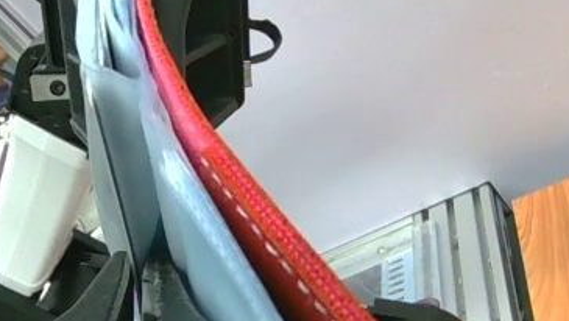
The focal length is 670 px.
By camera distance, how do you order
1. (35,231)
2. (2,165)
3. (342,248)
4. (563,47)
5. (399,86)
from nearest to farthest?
(2,165) < (35,231) < (563,47) < (399,86) < (342,248)

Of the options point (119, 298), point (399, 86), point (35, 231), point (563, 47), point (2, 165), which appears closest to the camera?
point (119, 298)

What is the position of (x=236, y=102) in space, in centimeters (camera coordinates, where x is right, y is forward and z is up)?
(-1.7, 23.4, 2.0)

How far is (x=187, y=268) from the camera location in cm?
12.3

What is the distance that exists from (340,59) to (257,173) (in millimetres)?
174

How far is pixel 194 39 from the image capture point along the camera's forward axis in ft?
0.714

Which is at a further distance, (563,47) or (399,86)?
(399,86)

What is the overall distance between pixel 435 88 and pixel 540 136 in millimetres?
115

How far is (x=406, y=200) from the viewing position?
79.0 centimetres

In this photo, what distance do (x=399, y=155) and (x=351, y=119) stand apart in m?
0.068

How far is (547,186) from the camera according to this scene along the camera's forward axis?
2.318 feet

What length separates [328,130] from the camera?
29.33 inches

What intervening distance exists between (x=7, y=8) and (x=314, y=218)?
0.427 metres

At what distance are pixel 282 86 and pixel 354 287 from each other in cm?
24.0

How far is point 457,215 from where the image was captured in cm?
75.6

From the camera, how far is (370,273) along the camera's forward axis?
2.537 ft

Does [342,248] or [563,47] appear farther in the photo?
[342,248]

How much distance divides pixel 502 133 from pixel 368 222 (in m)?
0.181

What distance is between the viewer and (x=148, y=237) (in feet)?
0.438

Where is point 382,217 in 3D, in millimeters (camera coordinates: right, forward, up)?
(110, 808, -67)

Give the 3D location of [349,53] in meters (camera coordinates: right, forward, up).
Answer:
(0.062, 0.687, 0.105)

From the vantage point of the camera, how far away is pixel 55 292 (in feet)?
1.587
